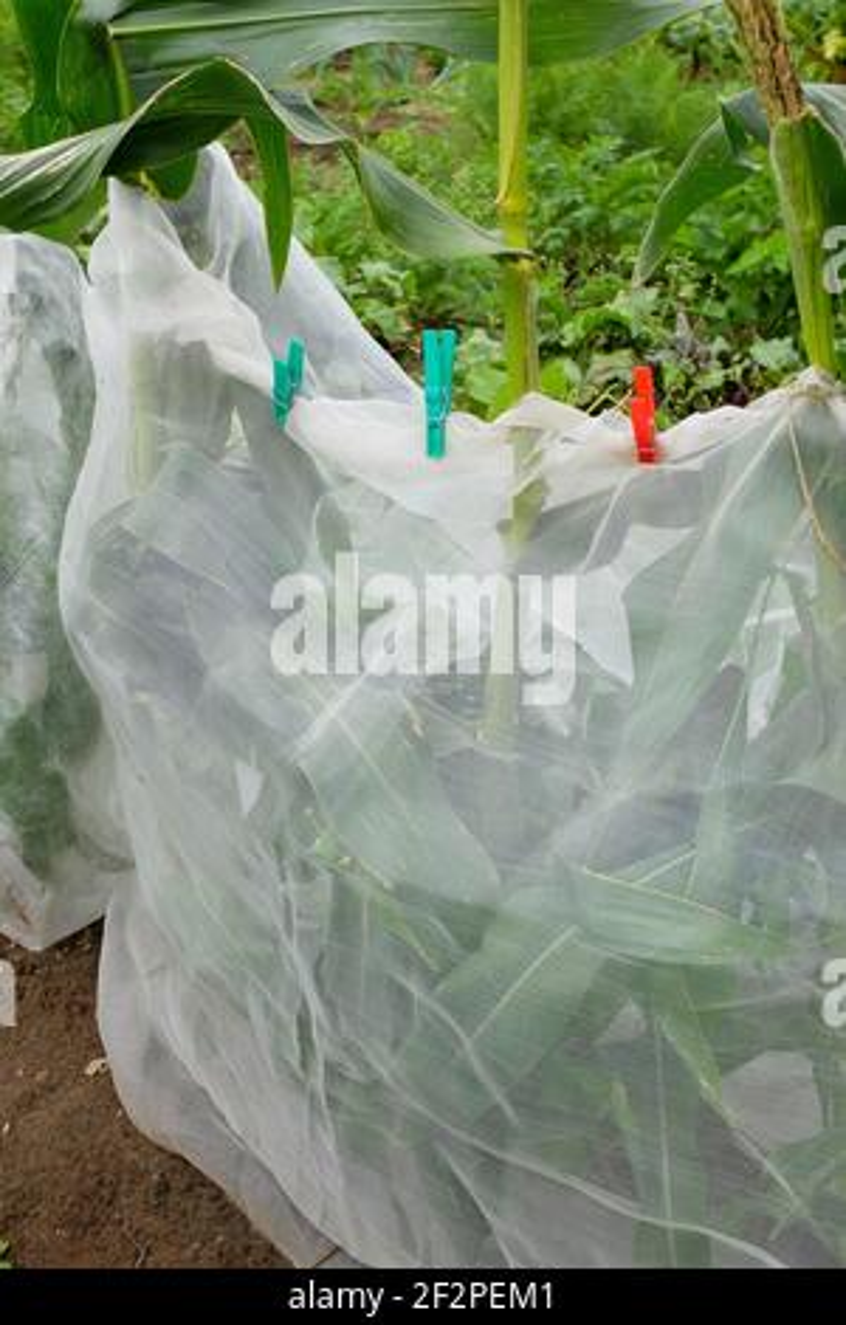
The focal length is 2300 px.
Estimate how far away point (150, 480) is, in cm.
158.4
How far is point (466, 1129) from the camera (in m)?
1.490
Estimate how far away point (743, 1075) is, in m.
1.399
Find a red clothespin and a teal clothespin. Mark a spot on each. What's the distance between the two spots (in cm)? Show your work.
Red clothespin: pixel (644, 418), depth ≈ 135.2 cm
Teal clothespin: pixel (438, 387), depth ≈ 140.2 cm
Gap across the image ≈ 12.3 cm
Depth gap = 140.2 − 135.2 = 5.0 cm
Straight-line distance = √(gap across the image² + depth gap²) = √(12.3² + 5.0²) = 13.3 cm
